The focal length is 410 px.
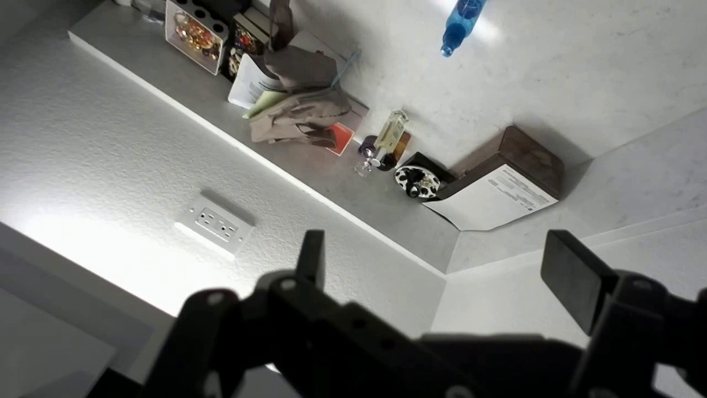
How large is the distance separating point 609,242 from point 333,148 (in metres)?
0.475

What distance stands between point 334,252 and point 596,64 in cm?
51.8

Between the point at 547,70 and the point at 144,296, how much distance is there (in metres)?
0.688

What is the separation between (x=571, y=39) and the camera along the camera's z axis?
1.668ft

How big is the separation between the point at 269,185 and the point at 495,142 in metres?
0.415

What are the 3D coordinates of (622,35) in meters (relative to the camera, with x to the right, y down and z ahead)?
(0.315, -0.195, 0.480)

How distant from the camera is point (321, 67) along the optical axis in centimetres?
63.0

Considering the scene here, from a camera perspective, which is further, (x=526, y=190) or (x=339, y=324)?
(x=526, y=190)

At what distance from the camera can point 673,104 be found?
522mm

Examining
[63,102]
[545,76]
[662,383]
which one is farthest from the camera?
[63,102]

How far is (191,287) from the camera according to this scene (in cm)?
67.3

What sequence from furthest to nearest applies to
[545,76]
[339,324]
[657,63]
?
[545,76]
[657,63]
[339,324]

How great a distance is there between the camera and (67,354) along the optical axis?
316mm

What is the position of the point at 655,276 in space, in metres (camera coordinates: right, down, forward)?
(0.340, 0.088, 0.462)

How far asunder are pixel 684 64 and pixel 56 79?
0.913 m

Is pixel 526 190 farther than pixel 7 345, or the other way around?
pixel 526 190

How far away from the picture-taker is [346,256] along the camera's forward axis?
2.602 ft

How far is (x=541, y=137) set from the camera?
0.651m

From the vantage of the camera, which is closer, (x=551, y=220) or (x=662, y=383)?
(x=662, y=383)

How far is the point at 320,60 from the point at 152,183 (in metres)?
0.354

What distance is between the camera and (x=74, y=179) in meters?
0.649

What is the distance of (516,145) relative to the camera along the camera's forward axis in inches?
25.39

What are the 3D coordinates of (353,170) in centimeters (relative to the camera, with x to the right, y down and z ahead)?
(-0.7, -6.1, 84.4)
